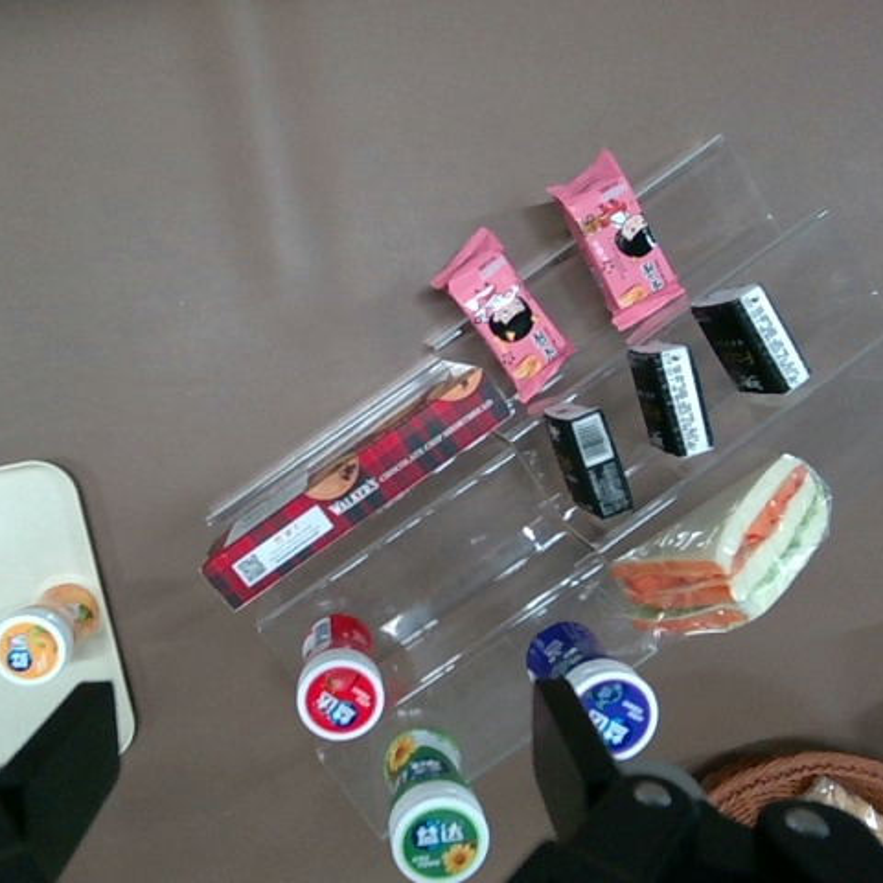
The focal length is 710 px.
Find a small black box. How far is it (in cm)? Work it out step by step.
Location: (578, 431)
Opposite edges: (570, 404), (607, 516)
Size in the image = sqrt((607 - 570)^2 + (516 - 404)^2) = 118 px
True size: about 7.8 cm
Distance = focal length * true size / size in the image = 710 * 7.8 / 118 = 46.9 cm
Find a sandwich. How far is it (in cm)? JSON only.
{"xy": [722, 565], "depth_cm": 36.0}
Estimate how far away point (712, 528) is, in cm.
39.0
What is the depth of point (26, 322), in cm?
56.7
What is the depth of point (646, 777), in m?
0.10
